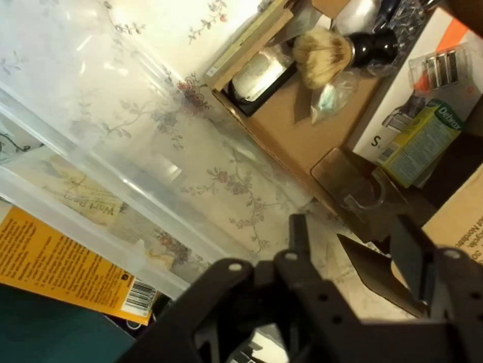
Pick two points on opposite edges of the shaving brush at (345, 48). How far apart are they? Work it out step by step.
True size ≈ 11.2 cm
Opposite edges: (297, 65), (392, 32)
Size in the image = sqrt((392 - 297)^2 + (65 - 32)^2) = 101 px
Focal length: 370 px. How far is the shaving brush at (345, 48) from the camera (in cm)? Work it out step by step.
Distance = focal length * true size / size in the image = 370 * 11.2 / 101 = 41.0 cm
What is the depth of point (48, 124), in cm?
38.7
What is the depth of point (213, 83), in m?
0.338
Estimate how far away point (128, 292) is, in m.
0.265
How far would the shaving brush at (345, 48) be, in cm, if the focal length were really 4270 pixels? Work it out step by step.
Distance = focal length * true size / size in the image = 4270 * 11.2 / 101 = 473.5 cm
